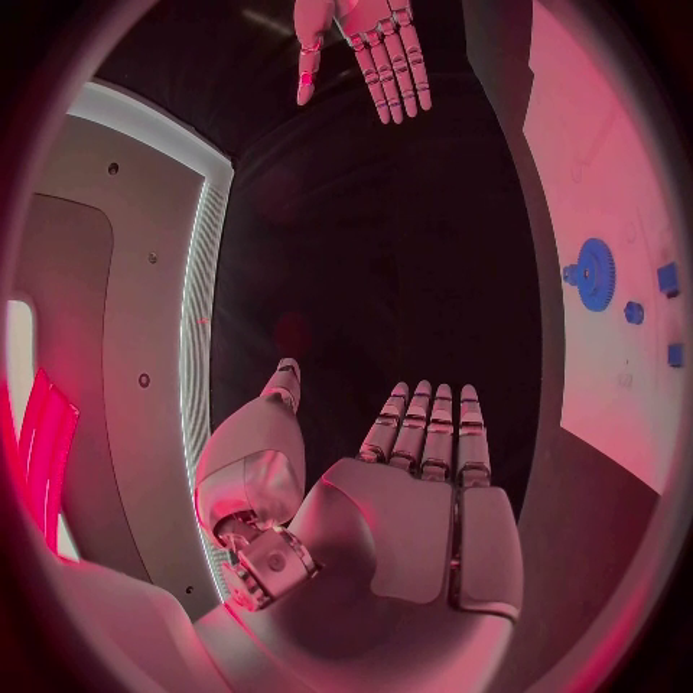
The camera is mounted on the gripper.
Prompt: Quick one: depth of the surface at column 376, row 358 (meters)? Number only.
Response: 0.698

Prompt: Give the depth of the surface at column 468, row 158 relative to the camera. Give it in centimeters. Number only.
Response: 52.9

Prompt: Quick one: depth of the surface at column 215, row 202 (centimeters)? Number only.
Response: 114.0

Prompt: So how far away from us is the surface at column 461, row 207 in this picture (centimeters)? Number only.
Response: 55.5

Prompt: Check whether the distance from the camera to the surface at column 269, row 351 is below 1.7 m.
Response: Yep

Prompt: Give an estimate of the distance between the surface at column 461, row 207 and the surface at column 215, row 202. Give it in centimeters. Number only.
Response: 160.2

